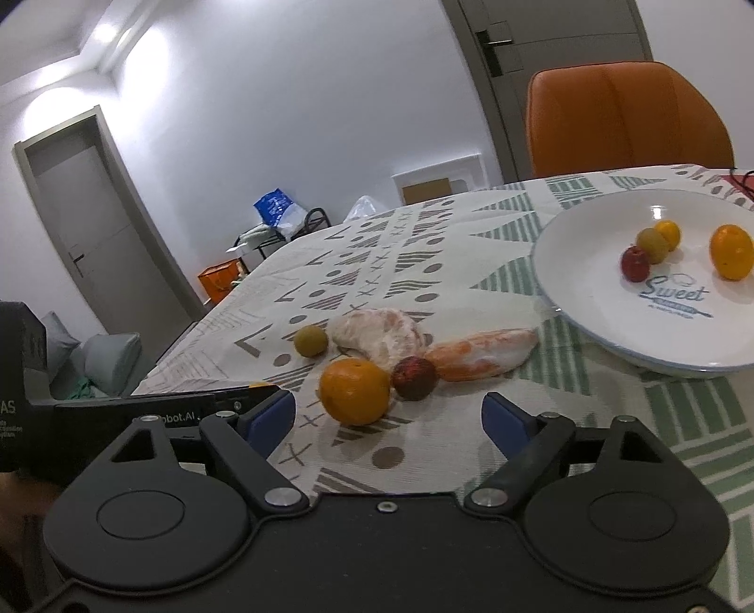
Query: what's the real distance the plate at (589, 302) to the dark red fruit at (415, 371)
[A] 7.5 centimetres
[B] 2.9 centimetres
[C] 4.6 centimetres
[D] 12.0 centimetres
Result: D
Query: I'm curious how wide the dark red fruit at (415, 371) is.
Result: 2.7 centimetres
